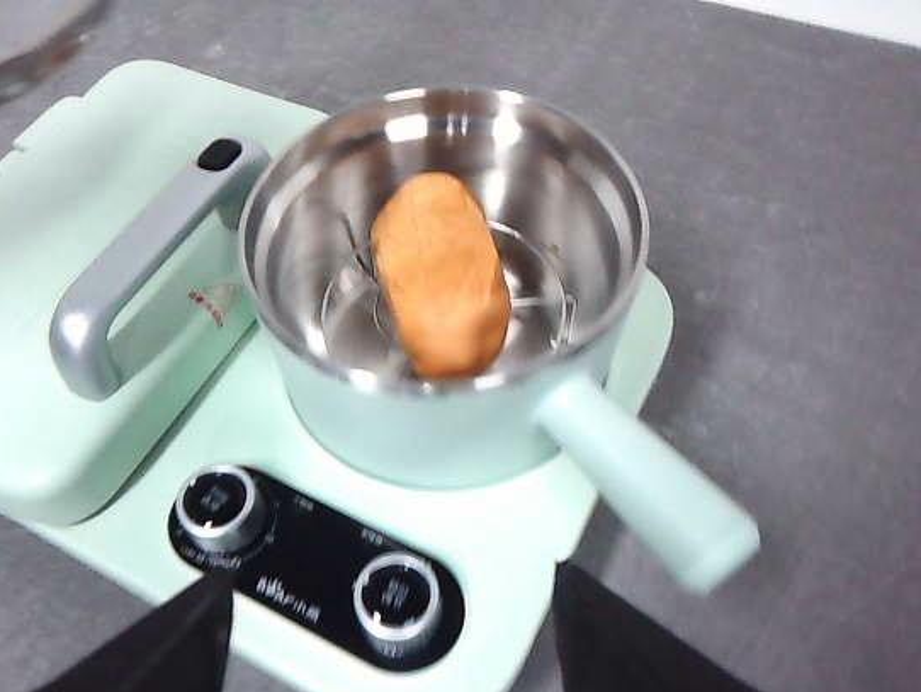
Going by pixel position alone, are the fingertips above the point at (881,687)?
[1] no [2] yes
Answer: [2] yes
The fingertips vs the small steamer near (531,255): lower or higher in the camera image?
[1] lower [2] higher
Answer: [1] lower
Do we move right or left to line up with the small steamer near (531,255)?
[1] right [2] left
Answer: [1] right
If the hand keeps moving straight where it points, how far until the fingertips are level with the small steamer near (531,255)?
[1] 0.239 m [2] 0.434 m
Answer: [1] 0.239 m
